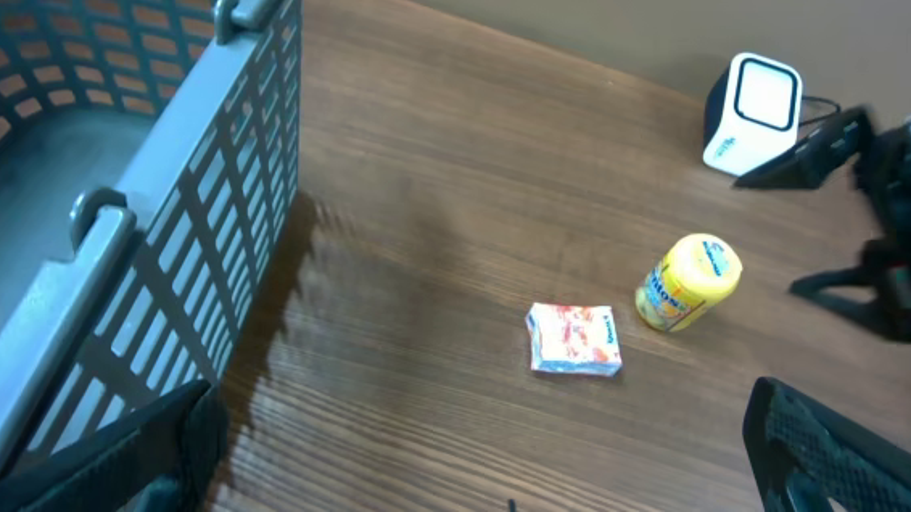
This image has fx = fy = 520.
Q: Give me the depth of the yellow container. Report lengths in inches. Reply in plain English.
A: It's roughly 16.3 in from the lens.
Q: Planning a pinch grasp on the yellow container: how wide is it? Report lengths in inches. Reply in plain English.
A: Probably around 2.1 in.
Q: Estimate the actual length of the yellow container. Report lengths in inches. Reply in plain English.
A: Approximately 3.9 in.
